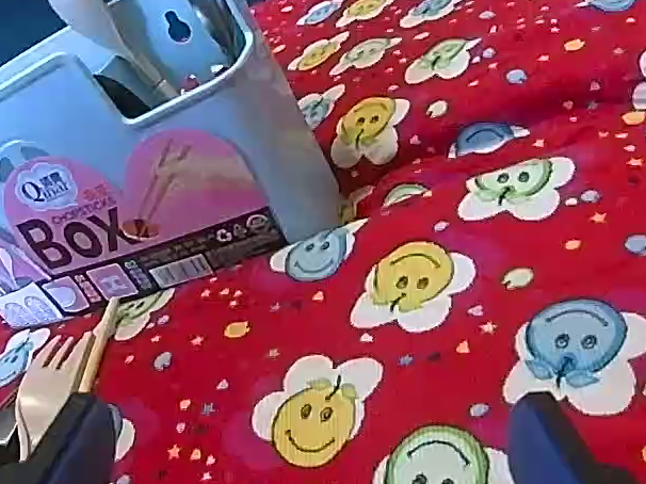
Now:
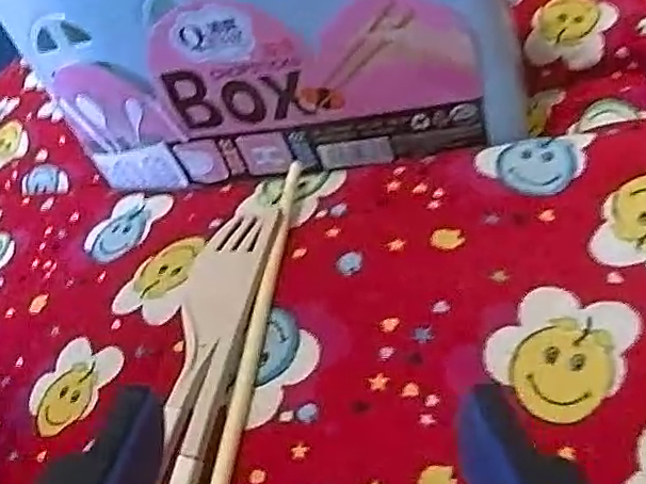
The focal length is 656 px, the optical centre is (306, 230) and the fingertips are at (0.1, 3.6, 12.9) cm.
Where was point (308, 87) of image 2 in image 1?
[127, 221]
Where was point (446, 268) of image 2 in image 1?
[232, 353]
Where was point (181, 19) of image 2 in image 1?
[21, 178]
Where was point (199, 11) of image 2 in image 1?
[32, 169]
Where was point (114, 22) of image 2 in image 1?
out of view
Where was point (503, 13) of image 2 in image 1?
[287, 130]
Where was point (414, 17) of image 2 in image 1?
[190, 149]
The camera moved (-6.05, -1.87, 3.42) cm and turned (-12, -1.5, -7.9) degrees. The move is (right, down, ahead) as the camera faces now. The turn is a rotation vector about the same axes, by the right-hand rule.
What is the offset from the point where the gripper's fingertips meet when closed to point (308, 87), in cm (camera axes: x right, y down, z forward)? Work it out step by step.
Same point in image 1: (127, 221)
Lens distortion: small
With the camera's turn undone = (127, 221) rotated by (12, 1.5, 7.9) degrees = (153, 58)
Disparity in x = 153 - 308 = -155 px
Pixels from centre = 153 - 306 = -153 px
Depth = (focal length · move right - pixels from centre · move ahead) / disparity = (656 · (-6.05) - (-153) · 3.42) / (-155) = (-3968.8 - (-523.26)) / (-155) = -3445.54 / (-155) = 22.2 cm
Right of the camera = (x - centre x) · depth / focal length = (308 - 306) · 22.2 / 656 = 0.1 cm
Down from the camera = (y - centre y) · depth / focal length = (87 - 230) · 22.2 / 656 = -4.8 cm
Offset = (right, down, depth) - fingertips = (0.1, -4.8, 22.2) - (0.1, 3.6, 12.9) = (0.0, -8.4, 9.3) cm
Between the fingers? no
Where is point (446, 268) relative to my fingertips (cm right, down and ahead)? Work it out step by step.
Same point in image 1: (232, 353)
Lens distortion: small
With the camera's turn undone = (232, 353) rotated by (12, 1.5, 7.9) degrees = (244, 205)
Disparity in x = 244 - 446 = -202 px
Pixels from centre = 244 - 306 = -62 px
Depth = (focal length · move right - pixels from centre · move ahead) / disparity = (656 · (-6.05) - (-62) · 3.42) / (-202) = (-3968.8 - (-212.04)) / (-202) = -3756.76 / (-202) = 18.6 cm
Right of the camera = (x - centre x) · depth / focal length = (446 - 306) · 18.6 / 656 = 4.0 cm
Down from the camera = (y - centre y) · depth / focal length = (268 - 230) · 18.6 / 656 = 1.1 cm
Offset = (right, down, depth) - fingertips = (4.0, 1.1, 18.6) - (0.1, 3.6, 12.9) = (3.9, -2.5, 5.7) cm
Between the fingers? no
